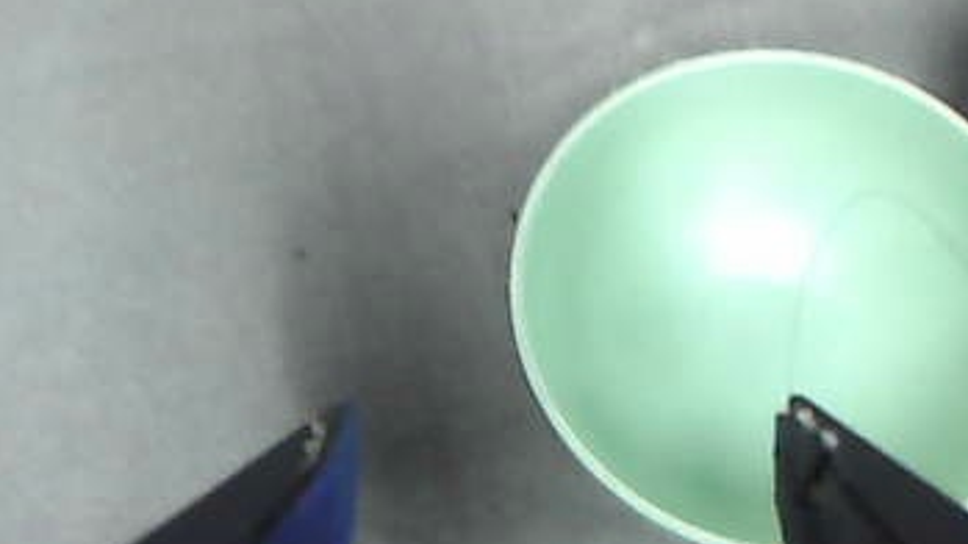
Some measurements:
[INFO] lateral correction for the green bowl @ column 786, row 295: Right: 7cm
[INFO] the green bowl depth from viewpoint: 41cm
